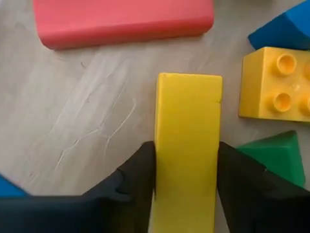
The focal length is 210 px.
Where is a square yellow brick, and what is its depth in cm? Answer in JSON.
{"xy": [284, 84], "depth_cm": 9.3}
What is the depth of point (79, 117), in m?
0.11
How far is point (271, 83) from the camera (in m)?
0.09
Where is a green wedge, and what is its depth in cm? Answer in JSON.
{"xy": [277, 155], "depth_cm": 9.3}
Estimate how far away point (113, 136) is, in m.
0.11
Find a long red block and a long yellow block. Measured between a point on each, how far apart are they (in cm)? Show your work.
Long red block: at (122, 23), depth ≈ 9.3 cm
Long yellow block: at (187, 129), depth ≈ 9.4 cm
Offset in the image plane ≈ 5.5 cm
Depth offset = 9.4 - 9.3 = 0.1 cm
Total distance = √(offset in the image plane² + depth offset²) = √(5.5² + 0.1²) = 5.5 cm
